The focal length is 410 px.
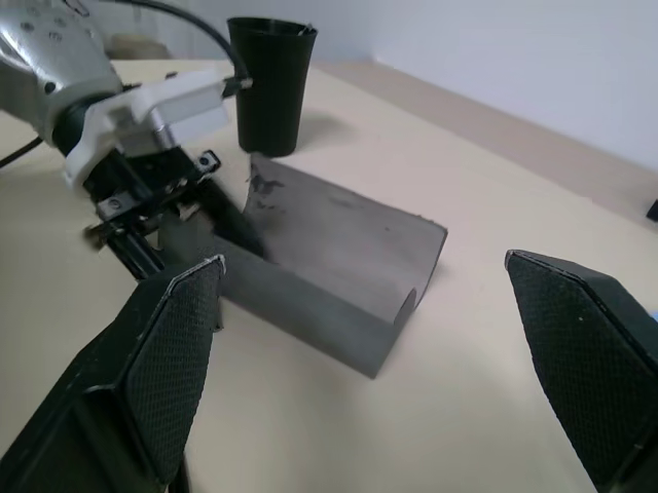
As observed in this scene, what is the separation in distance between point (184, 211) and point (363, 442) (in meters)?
0.159

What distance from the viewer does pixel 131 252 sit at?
0.677ft

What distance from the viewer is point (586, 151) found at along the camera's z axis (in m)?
0.554

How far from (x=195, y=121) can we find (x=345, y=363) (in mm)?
140

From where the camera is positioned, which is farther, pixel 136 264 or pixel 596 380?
pixel 136 264

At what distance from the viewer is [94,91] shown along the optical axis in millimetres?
215

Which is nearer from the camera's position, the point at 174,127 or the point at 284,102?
the point at 174,127

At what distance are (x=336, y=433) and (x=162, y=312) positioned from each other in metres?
0.138

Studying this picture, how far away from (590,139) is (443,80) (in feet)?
0.851

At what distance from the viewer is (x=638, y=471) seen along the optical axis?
0.202 ft

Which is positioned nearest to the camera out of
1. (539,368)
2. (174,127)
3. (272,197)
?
(539,368)

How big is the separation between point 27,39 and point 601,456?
11.05 inches

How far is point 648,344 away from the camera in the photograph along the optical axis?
0.195 ft

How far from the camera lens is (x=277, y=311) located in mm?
224

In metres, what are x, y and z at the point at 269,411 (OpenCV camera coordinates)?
(-0.025, 0.076, 0.185)

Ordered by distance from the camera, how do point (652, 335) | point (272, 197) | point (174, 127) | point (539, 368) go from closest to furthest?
point (652, 335), point (539, 368), point (174, 127), point (272, 197)

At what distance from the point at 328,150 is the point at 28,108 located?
11.11 inches

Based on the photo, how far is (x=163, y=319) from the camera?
2.67 inches

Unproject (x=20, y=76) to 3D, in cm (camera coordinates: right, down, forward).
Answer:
(-15.6, -8.7, 20.5)

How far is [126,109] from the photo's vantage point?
0.179 meters

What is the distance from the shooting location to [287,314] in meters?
0.221

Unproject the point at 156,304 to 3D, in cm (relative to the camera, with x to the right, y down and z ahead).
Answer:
(-2.9, 1.0, 6.9)

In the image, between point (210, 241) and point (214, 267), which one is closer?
point (214, 267)
